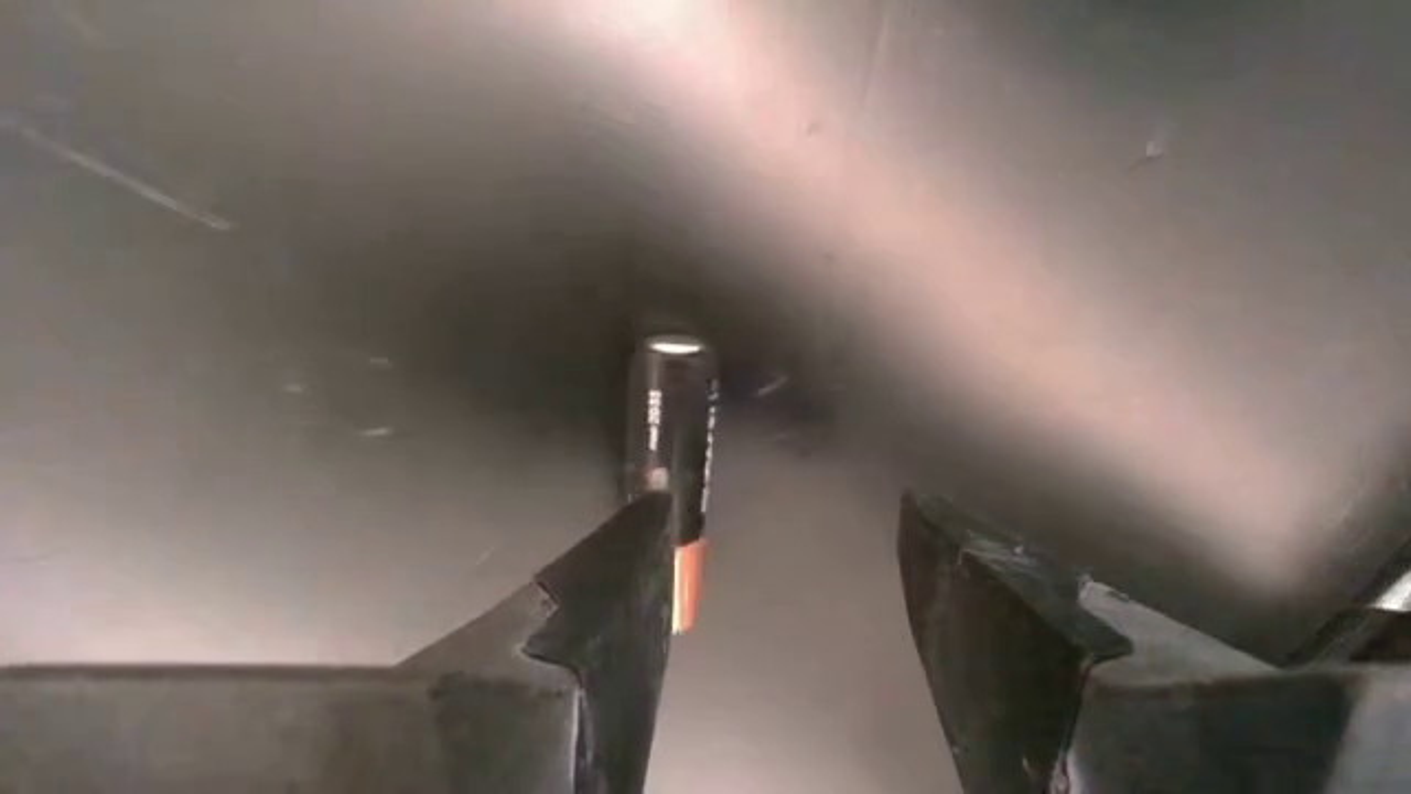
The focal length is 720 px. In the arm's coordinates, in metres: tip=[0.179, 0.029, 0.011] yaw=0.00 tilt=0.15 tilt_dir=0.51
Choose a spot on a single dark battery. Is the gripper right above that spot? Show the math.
Single dark battery: at (669, 431)
Spot straight below the gripper: (754, 475)
Offset right in the image: about -0.016 m
Offset up in the image: about 0.011 m
Image right, in the arm's axes = (cos(yaw), sin(yaw)) = (cos(0.00), sin(0.00)) = (1.000, 0.000)
Image up, in the arm's axes = (-sin(yaw), cos(yaw)) = (0.000, 1.000)
Move = offset right * image right + offset up * image up = -0.016 * (1.000, 0.000) + 0.011 * (0.000, 1.000) = (-0.016, 0.011) m
New position = tip + move = (0.179, 0.029) + (-0.016, 0.011) = (0.163, 0.040) m
Length of the move = sqrt((-0.016)^2 + 0.011^2) = 0.019 m
Lined up (within 0.02 m)? 0.019 < 0.02, so yes
